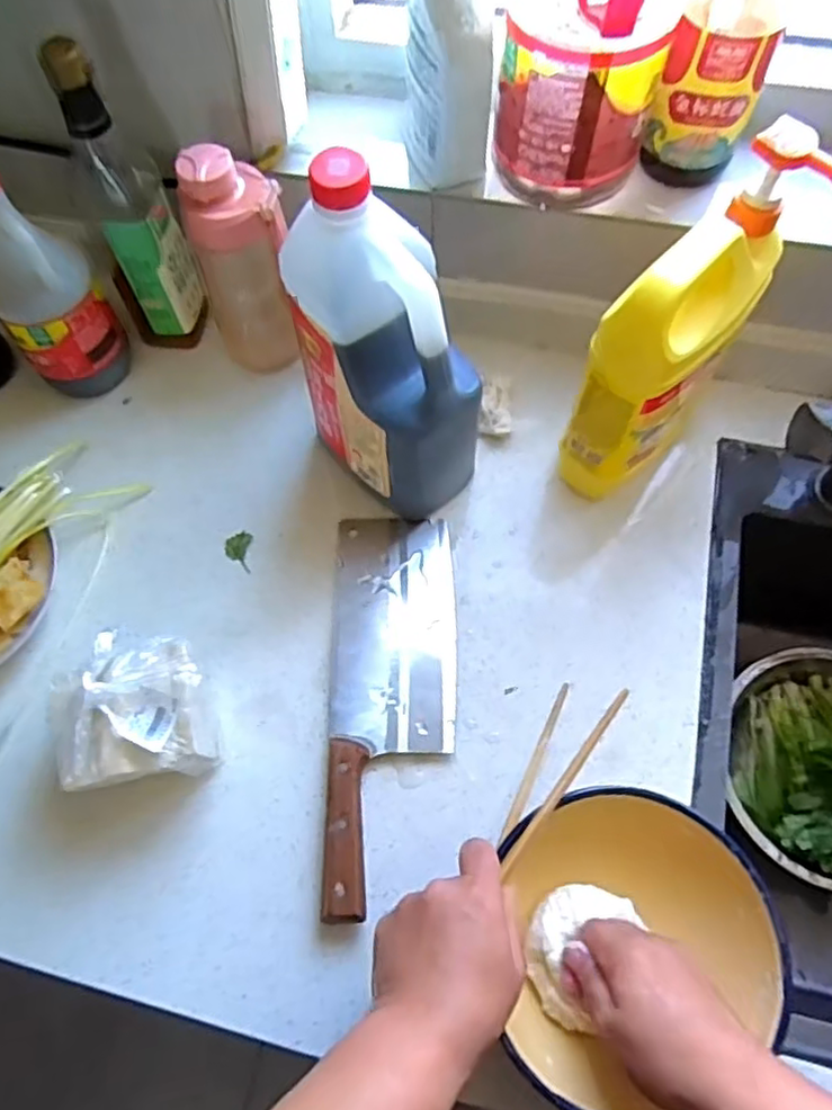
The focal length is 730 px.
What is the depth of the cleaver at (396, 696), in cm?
53.3
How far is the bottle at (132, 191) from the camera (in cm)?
58.5
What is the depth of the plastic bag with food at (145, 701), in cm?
49.4
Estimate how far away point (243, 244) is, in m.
0.546
